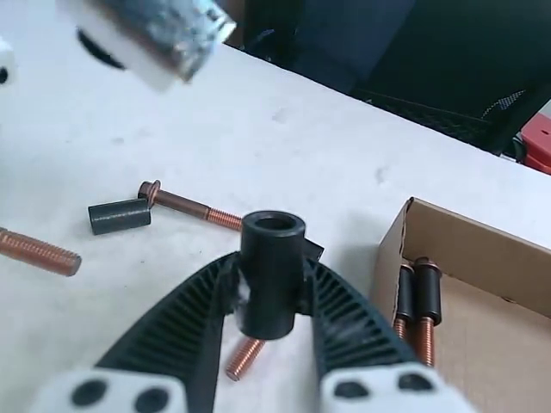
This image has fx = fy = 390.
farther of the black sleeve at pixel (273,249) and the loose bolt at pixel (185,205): the loose bolt
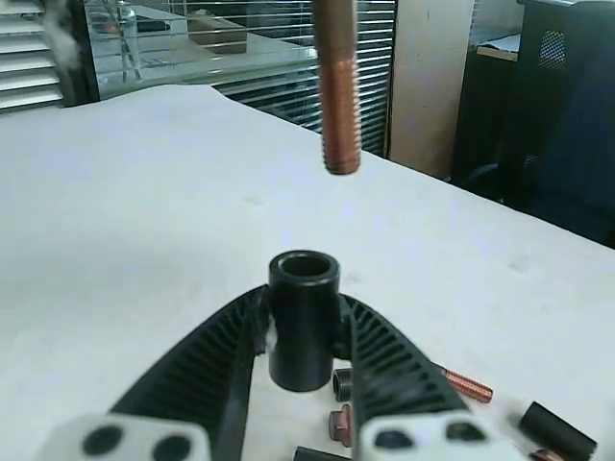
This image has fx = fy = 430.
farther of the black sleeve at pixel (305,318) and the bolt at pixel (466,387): the bolt
